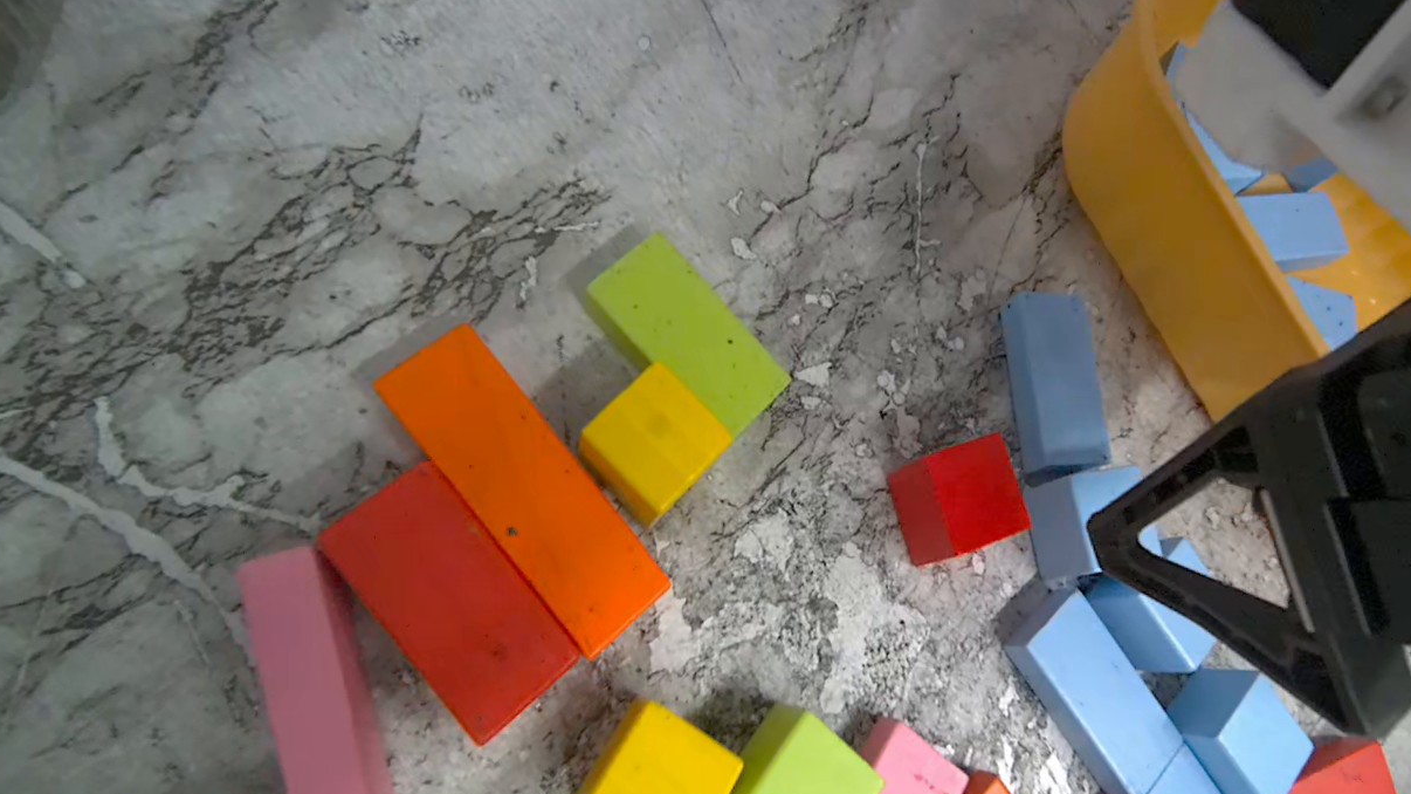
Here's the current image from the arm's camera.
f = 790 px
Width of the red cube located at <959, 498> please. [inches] approximately 1.5 inches
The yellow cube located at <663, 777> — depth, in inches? approximately 7.4 inches
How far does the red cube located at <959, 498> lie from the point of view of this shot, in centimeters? approximately 23.0 centimeters
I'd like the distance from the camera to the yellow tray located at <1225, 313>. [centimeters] approximately 27.3 centimeters
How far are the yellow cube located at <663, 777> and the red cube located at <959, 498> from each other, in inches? approximately 4.2 inches
